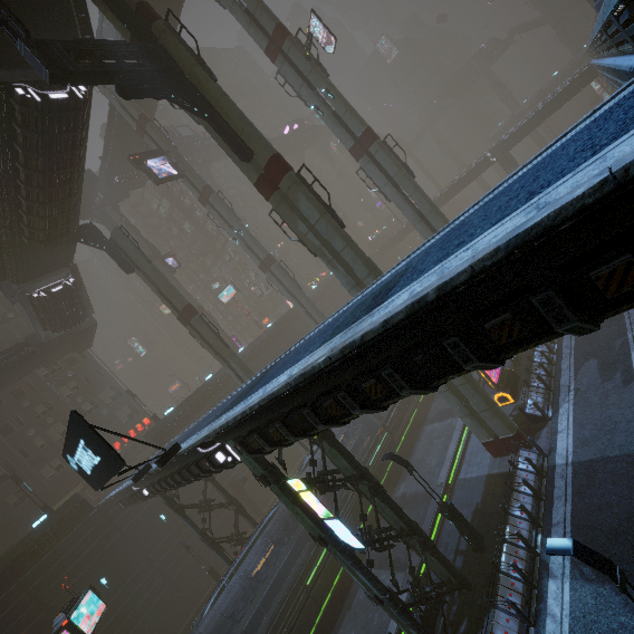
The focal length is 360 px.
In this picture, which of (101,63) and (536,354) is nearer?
(101,63)

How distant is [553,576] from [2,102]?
3011 cm

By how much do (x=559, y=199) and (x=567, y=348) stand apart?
23592 mm

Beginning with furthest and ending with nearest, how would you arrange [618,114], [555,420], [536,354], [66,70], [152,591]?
[152,591] → [536,354] → [555,420] → [66,70] → [618,114]

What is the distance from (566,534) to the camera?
13204mm

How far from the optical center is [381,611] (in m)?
17.9

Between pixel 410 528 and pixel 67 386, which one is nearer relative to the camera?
pixel 410 528

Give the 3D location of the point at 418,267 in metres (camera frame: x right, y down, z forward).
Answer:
(1.75, -0.86, 6.12)

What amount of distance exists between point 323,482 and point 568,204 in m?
12.2

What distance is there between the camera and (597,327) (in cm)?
434

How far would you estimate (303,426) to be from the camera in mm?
8581

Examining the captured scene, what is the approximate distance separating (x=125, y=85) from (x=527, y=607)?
24458 millimetres

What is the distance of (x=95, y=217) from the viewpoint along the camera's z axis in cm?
4635

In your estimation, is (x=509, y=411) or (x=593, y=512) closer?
(x=593, y=512)

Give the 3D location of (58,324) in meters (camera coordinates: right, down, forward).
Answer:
(-22.77, 0.62, 32.06)

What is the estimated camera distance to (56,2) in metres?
16.6

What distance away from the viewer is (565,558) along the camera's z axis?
1256 centimetres

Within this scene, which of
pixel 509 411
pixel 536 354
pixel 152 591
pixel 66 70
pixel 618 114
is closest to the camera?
pixel 618 114

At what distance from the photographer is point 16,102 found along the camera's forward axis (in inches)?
657

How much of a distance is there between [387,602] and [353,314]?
11033 millimetres

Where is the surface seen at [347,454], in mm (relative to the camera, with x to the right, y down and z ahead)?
(1201, 5320, 13767)

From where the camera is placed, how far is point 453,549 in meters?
16.3

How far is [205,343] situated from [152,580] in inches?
804
